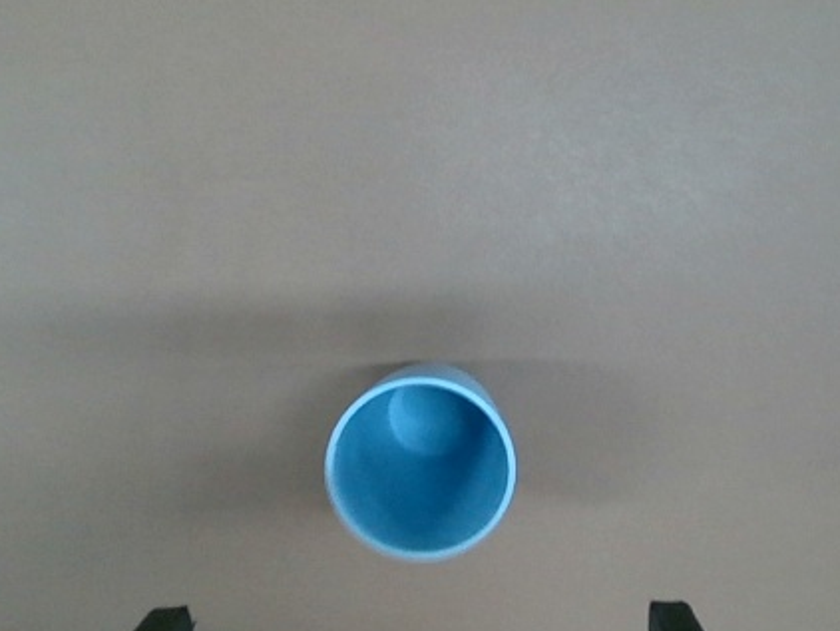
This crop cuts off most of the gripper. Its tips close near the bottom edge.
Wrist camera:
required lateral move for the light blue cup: Left
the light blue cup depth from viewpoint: 16.4 inches
